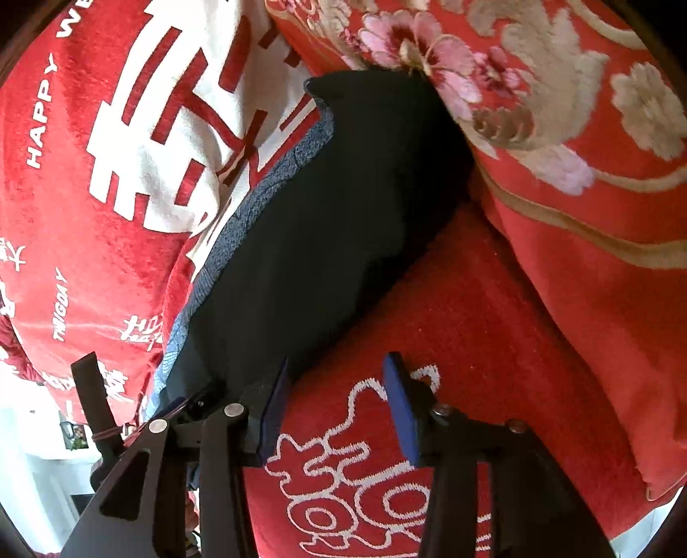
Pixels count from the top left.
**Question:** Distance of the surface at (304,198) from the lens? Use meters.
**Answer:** I'd say 0.17 meters.

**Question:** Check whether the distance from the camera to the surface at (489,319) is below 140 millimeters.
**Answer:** yes

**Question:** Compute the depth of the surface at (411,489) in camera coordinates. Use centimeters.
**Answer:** About 11 centimeters.

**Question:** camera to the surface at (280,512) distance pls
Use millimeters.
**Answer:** 170 millimeters.

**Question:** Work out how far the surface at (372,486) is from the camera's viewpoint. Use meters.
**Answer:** Close to 0.12 meters.

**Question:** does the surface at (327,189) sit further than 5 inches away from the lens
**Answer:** yes

